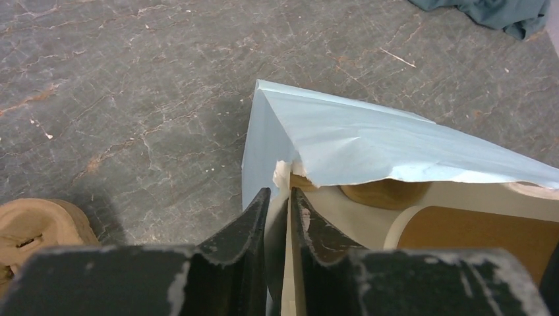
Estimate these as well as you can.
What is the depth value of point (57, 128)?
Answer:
32.3 cm
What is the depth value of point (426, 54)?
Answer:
47.9 cm
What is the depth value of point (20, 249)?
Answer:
26.6 cm
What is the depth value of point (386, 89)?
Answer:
44.5 cm
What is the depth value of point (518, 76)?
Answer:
52.5 cm
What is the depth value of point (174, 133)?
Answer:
35.4 cm
